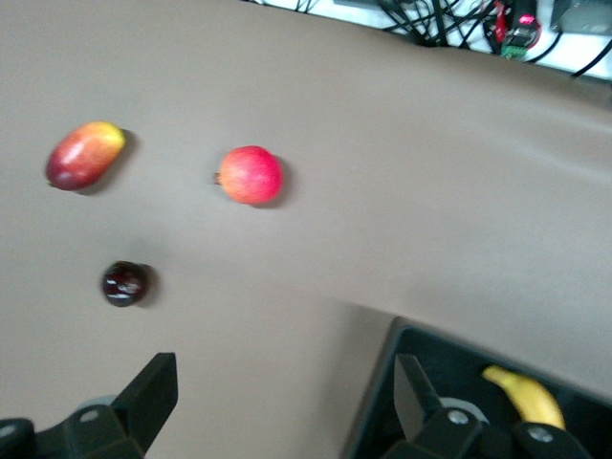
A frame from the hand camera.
### What is the distance between the camera and the small dark plum @ (125, 283), in m? Return JSON.
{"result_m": 0.488}

### Please report how much more distance separates the camera from the spot at pixel (61, 314) than from the spot at pixel (569, 179). In m, please. Return JSON.
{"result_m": 0.079}

### distance from camera to the spot at pixel (509, 171), in m? Return JSON.
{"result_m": 0.479}

### is the spot at pixel (199, 345) closer than 0.3 m to the camera
Return JSON.
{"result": false}

### Find the depth of the spot at pixel (333, 171). In m, please. Return JSON.
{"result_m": 0.506}

### From where this photo was taken, how far away is the spot at pixel (391, 191), in m? Return JSON.
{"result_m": 0.496}

